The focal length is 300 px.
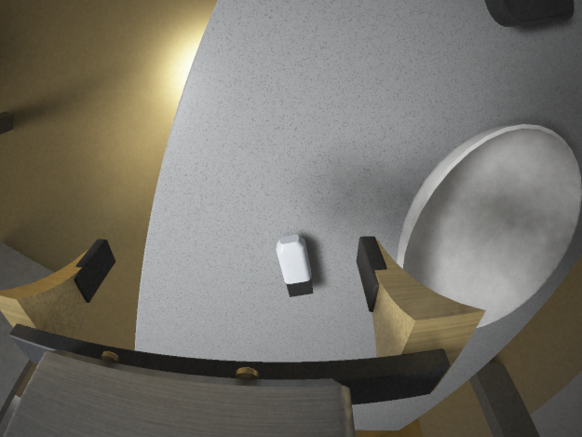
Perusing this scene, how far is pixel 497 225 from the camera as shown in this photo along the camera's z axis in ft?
0.81

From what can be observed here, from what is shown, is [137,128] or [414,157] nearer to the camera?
[414,157]

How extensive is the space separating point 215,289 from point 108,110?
2.861ft

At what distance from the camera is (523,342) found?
151.5cm

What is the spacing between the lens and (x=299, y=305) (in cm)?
29.0

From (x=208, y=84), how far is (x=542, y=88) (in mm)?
293

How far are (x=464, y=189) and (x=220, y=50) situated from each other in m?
0.23

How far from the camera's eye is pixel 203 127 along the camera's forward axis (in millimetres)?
206

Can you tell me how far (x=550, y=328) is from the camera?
1485 millimetres

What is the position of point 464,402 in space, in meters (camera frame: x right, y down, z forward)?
(1.473, 1.552, 1.869)

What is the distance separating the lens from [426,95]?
0.20 meters

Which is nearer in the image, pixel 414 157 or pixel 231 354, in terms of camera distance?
pixel 414 157

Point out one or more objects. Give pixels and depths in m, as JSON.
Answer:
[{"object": "bowl", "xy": [494, 218], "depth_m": 0.243}, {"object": "plug", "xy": [295, 265], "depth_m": 0.243}]

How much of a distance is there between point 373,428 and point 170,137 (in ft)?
1.96

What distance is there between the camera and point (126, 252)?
1.08 metres

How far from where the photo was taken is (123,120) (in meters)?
0.84

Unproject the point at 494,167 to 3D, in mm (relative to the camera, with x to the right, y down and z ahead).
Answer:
(180, -46, 217)

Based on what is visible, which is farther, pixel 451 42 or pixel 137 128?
pixel 137 128
